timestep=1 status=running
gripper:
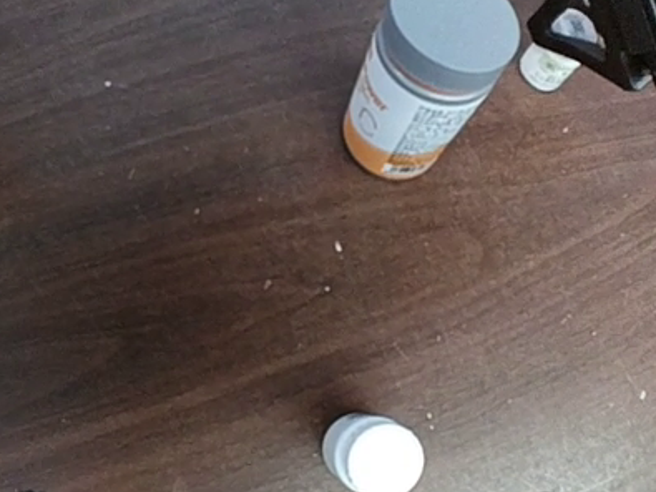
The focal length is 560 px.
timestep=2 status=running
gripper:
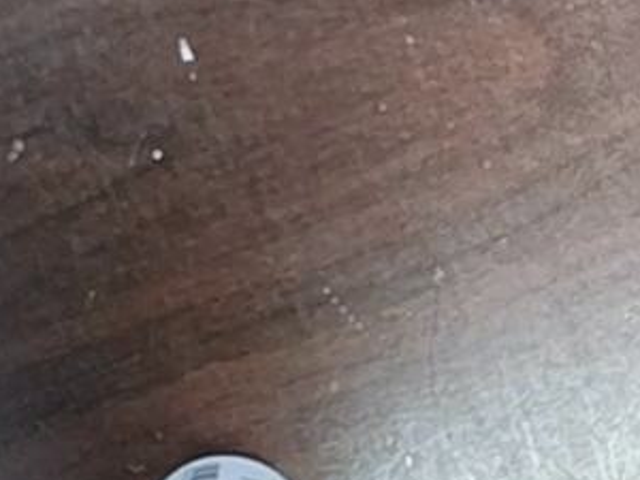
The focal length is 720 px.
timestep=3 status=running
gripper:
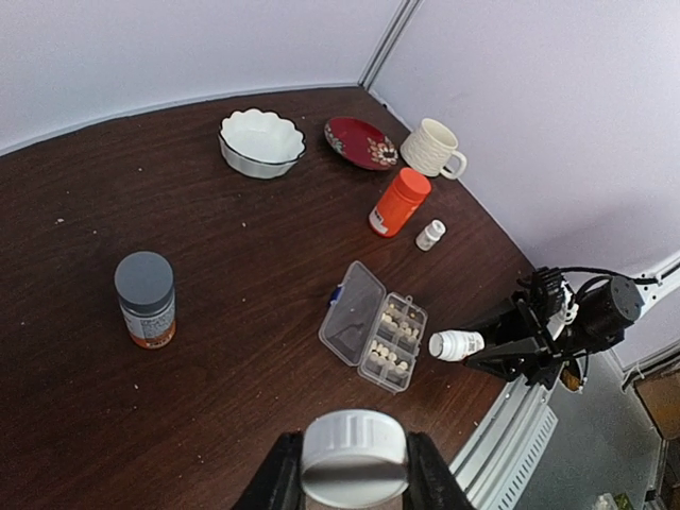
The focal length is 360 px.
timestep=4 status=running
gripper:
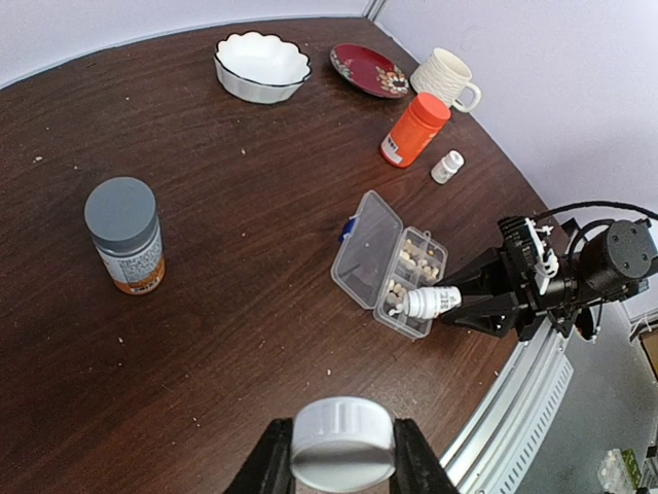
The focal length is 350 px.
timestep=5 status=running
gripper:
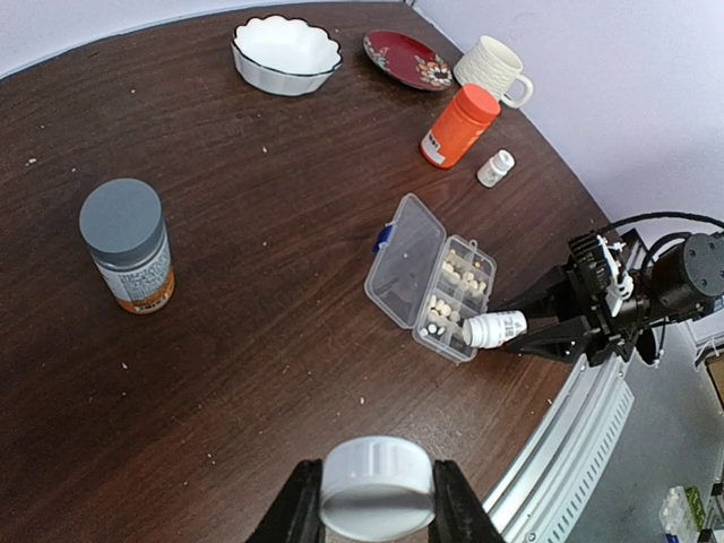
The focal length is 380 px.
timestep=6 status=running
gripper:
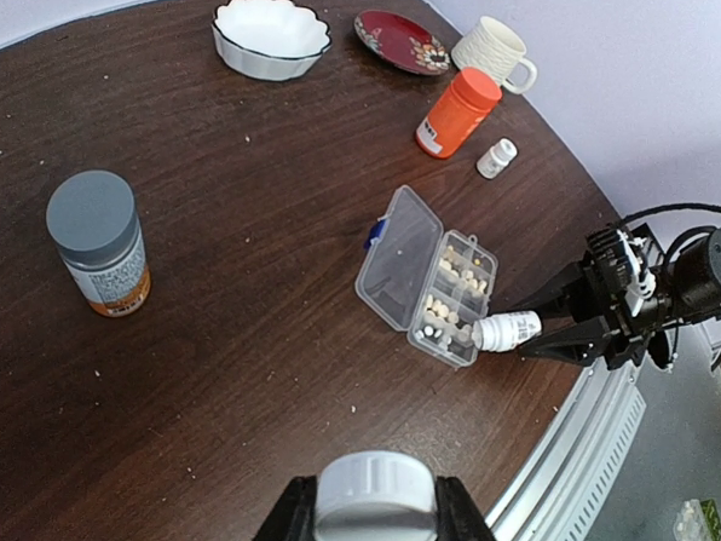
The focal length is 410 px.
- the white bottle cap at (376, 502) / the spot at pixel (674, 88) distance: 74.5 cm
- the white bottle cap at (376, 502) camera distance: 7.1 cm
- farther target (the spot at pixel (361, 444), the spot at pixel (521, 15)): the spot at pixel (521, 15)
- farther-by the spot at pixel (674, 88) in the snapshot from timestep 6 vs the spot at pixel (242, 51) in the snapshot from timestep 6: 11.6 cm
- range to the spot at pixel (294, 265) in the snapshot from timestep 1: 27.0 cm
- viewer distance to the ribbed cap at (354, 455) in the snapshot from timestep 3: 7.4 cm
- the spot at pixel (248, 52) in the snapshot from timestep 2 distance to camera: 13.9 cm
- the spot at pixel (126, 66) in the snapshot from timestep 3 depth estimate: 43.2 cm
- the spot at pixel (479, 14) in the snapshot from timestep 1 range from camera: 19.3 cm
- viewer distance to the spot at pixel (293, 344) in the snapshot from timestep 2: 13.9 cm
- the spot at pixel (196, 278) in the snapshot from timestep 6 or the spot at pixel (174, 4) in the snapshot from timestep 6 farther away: the spot at pixel (174, 4) in the snapshot from timestep 6
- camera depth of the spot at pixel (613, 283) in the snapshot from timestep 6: 26.1 cm
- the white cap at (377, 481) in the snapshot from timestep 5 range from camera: 7.3 cm
